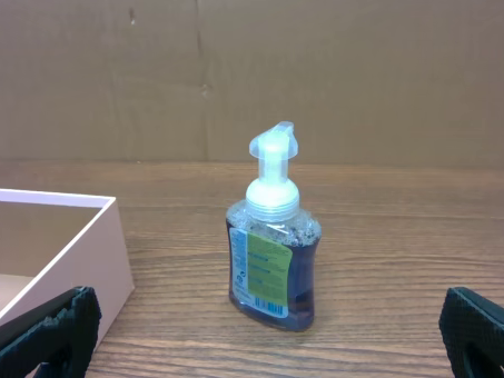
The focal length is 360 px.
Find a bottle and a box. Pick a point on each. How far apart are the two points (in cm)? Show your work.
Bottle: pixel (274, 229), depth ~ 27.6 cm
Box: pixel (12, 245), depth ~ 34.8 cm
Offset across the image ~ 25.3 cm
Depth offset = 34.8 - 27.6 = 7.2 cm
Total distance = sqrt(offset across the image**2 + depth offset**2) = sqrt(25.3**2 + 7.2**2) = 26.3 cm
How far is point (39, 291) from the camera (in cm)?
22.0
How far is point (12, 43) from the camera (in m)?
0.558
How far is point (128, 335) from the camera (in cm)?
30.7
